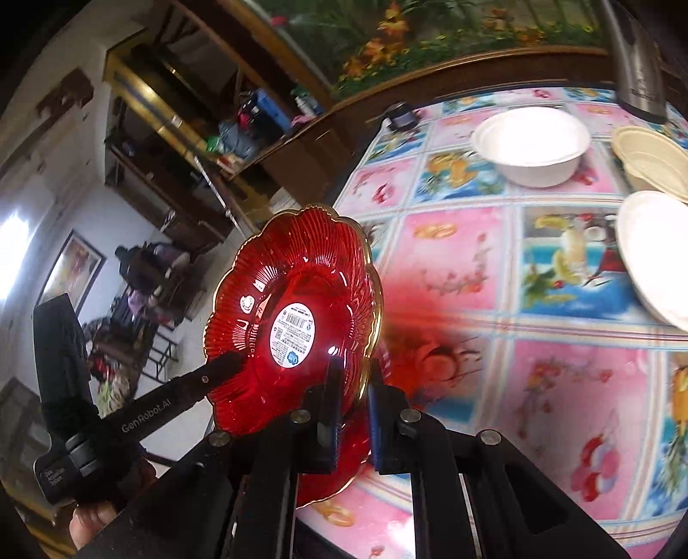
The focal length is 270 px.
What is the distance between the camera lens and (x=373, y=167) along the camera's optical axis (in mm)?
447

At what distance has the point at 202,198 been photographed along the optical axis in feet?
10.862

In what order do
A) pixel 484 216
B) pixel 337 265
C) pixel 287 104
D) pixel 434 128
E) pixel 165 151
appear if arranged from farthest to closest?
1. pixel 165 151
2. pixel 287 104
3. pixel 434 128
4. pixel 484 216
5. pixel 337 265

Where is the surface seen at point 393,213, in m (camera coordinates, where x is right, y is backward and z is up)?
(0.056, -0.339, 0.110)

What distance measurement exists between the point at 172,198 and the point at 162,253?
81.7 centimetres

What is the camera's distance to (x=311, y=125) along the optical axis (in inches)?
47.94

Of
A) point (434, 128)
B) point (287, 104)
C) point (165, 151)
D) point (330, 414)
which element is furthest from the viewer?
point (165, 151)

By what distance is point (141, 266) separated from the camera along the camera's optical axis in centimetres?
209.8

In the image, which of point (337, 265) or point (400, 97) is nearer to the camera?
point (337, 265)

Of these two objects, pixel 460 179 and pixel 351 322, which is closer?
pixel 351 322

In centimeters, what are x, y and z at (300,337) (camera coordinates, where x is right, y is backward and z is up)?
(-3.2, -16.5, -2.6)

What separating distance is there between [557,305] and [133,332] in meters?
3.559

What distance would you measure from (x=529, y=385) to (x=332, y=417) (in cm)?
15.2

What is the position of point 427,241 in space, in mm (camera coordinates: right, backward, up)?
(84, -279, 60)

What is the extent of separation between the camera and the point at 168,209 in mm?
3529

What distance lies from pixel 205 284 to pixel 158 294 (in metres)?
0.674

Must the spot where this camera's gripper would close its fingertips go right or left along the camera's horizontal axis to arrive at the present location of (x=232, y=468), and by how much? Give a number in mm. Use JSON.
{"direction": "left", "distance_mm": 35}

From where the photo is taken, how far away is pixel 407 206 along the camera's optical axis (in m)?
0.331

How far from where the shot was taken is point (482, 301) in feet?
0.678

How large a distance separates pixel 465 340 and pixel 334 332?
0.114 m

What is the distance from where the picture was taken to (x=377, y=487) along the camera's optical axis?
16.6cm

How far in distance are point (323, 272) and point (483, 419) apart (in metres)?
0.152

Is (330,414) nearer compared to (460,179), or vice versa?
(330,414)

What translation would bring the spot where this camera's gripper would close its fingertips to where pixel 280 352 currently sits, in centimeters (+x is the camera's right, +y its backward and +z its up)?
(-4.9, -4.4, -0.2)

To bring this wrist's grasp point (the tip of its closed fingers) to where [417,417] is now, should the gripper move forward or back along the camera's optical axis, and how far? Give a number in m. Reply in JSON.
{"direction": "back", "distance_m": 0.054}

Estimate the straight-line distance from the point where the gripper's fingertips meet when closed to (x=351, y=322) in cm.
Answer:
2.5

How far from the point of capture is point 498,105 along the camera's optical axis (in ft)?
1.150
